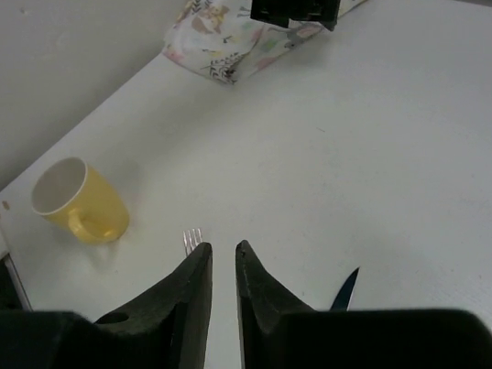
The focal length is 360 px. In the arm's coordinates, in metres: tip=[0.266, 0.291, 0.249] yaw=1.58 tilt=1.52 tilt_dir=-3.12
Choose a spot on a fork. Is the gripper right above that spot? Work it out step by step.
Fork: at (192, 236)
Going straight down, the gripper lands at: (317, 367)
Error right in the picture ~ -0.126 m
Error up in the picture ~ 0.156 m
Picture right, in the arm's axes = (cos(yaw), sin(yaw)) = (cos(1.58), sin(1.58)) = (-0.009, 1.000)
Picture up, in the arm's axes = (-sin(yaw), cos(yaw)) = (-1.000, -0.009)
Move = error right * picture right + error up * picture up = -0.126 * (-0.009, 1.000) + 0.156 * (-1.000, -0.009) = (-0.155, -0.127) m
Target = tip + move = (0.266, 0.291) + (-0.155, -0.127) = (0.111, 0.164) m
Distance to move = sqrt((-0.155)**2 + (-0.127)**2) = 0.200 m
Lined up (within 0.02 m)? 0.200 >= 0.02, so no
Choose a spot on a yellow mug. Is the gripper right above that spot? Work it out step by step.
Yellow mug: at (82, 191)
Going straight down, the gripper lands at: (317, 367)
Error right in the picture ~ -0.217 m
Error up in the picture ~ 0.180 m
Picture right, in the arm's axes = (cos(yaw), sin(yaw)) = (cos(1.58), sin(1.58)) = (-0.009, 1.000)
Picture up, in the arm's axes = (-sin(yaw), cos(yaw)) = (-1.000, -0.009)
Move = error right * picture right + error up * picture up = -0.217 * (-0.009, 1.000) + 0.180 * (-1.000, -0.009) = (-0.178, -0.219) m
Target = tip + move = (0.266, 0.291) + (-0.178, -0.219) = (0.088, 0.072) m
Distance to move = sqrt((-0.178)**2 + (-0.219)**2) = 0.282 m
Lined up (within 0.02 m)? 0.282 >= 0.02, so no
